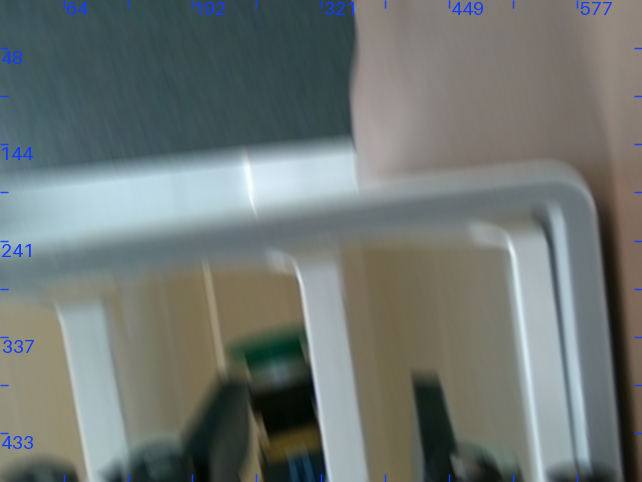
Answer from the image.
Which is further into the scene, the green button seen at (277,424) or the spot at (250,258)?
the green button seen at (277,424)
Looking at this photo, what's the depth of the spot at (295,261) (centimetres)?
approximately 17.8 centimetres
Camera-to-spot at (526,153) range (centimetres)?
approximately 24.5 centimetres
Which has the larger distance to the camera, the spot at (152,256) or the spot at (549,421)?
the spot at (549,421)
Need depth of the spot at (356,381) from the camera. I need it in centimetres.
approximately 19.2 centimetres
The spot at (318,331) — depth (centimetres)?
approximately 18.7 centimetres
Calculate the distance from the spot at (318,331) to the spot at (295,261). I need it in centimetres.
approximately 2.3 centimetres
